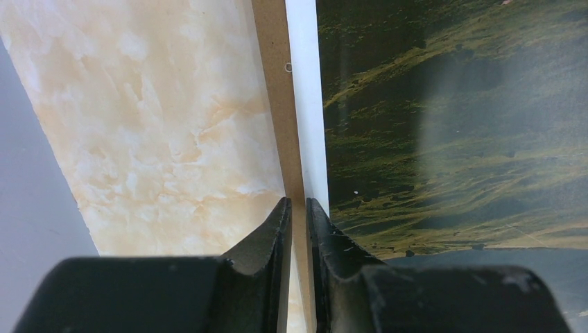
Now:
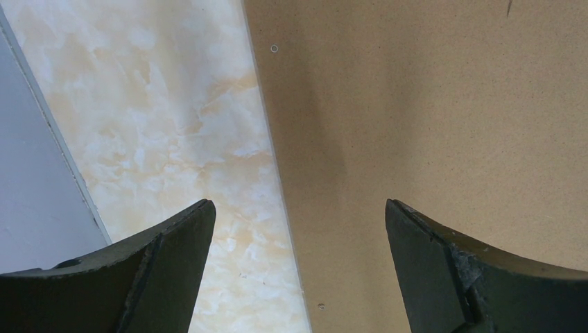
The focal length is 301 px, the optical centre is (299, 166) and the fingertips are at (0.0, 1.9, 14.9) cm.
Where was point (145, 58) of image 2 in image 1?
[137, 70]
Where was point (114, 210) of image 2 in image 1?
[106, 236]
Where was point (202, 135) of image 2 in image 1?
[200, 165]
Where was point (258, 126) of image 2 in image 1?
[267, 161]
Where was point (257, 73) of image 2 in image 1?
[267, 96]
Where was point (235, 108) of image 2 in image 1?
[239, 137]
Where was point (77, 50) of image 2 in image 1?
[64, 57]
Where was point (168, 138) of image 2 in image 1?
[162, 164]
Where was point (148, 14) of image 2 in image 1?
[140, 16]
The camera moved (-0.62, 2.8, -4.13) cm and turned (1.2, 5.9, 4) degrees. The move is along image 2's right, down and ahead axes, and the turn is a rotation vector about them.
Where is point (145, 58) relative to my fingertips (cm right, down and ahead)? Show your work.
Same point in image 1: (137, 70)
Lens distortion: small
Corrected for the turn = (137, 70) rotated by (-1.2, -5.9, -4) degrees = (89, 84)
Disparity in x = 89 − 145 = -56 px
Pixels from centre = 89 − 299 = -210 px
Depth = (focal length × move right − pixels from centre × move ahead) ÷ disparity = (301 × (-0.62) − (-210) × (-4.13)) ÷ (-56) = (-186.62 − 867.3) ÷ (-56) = -1053.92 ÷ (-56) = 18.8 cm
Right of the camera = (x − centre x) × depth ÷ focal length = (145 − 299) × 18.8 ÷ 301 = -9.6 cm
Down from the camera = (y − centre y) × depth ÷ focal length = (58 − 166) × 18.8 ÷ 301 = -6.7 cm
Offset = (right, down, depth) − fingertips = (-9.6, -6.7, 18.8) − (0.0, 1.9, 14.9) = (-9.6, -8.6, 3.9) cm
Between the fingers? no
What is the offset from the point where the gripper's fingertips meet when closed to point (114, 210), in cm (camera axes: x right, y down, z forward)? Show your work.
Same point in image 1: (106, 236)
Lens distortion: small
Corrected for the turn = (106, 236) rotated by (-1.2, -5.9, -4) degrees = (64, 264)
Disparity in y = 264 − 210 = 54 px
Pixels from centre = 264 − 166 = 98 px
Depth = (focal length × move down − pixels from centre × move ahead) ÷ disparity = (301 × 2.8 − 98 × (-4.13)) ÷ 54 = (842.8 − (-404.74)) ÷ 54 = 1247.54 ÷ 54 = 23.1 cm
Right of the camera ≈ -14.4 cm
Down from the camera ≈ 3.4 cm
Offset = (right, down, depth) − fingertips = (-14.4, 3.4, 23.1) − (0.0, 1.9, 14.9) = (-14.4, 1.5, 8.2) cm
Between the fingers? no
